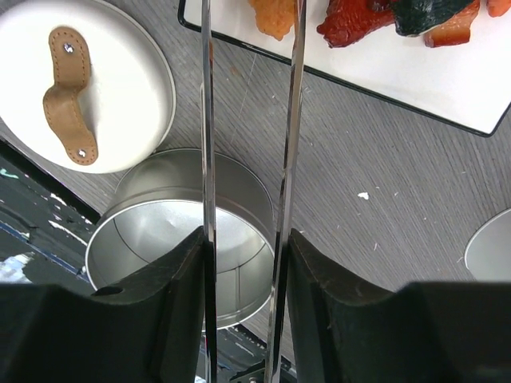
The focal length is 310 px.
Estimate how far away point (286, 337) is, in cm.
38.5
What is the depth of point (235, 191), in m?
0.21
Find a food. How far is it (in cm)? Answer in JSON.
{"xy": [350, 20], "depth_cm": 16.0}
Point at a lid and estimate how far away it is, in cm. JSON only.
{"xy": [126, 99], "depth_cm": 18.8}
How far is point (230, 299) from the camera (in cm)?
27.3
